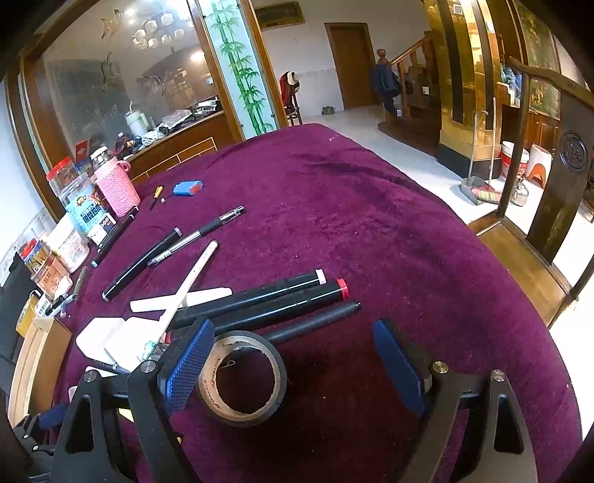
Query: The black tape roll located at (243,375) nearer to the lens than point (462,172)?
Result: Yes
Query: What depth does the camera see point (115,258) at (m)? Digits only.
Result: 0.309
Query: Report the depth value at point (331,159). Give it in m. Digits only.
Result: 0.334
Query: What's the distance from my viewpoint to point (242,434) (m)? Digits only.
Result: 0.105
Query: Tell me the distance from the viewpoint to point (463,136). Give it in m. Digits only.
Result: 1.267
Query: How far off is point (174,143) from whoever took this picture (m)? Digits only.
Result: 0.949
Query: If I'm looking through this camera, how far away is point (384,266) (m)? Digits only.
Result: 0.171
